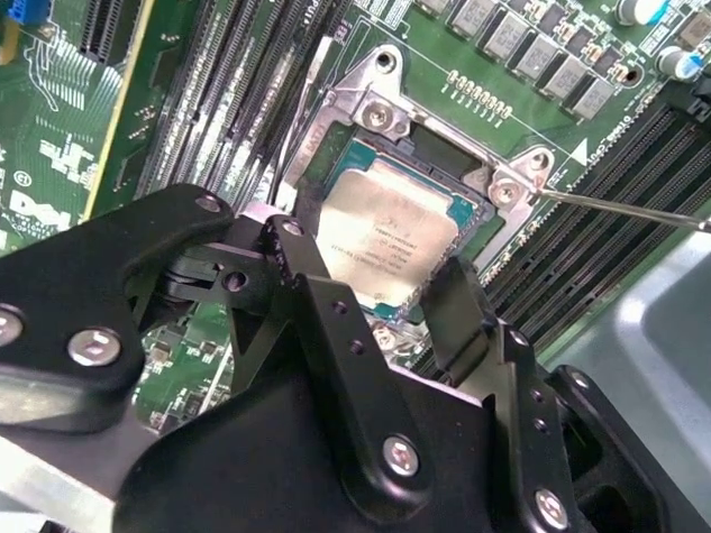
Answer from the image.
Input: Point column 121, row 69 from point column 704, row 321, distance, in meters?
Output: 0.193
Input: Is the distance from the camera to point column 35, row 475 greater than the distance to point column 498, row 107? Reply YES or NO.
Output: NO
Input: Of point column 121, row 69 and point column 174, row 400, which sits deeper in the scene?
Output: point column 174, row 400
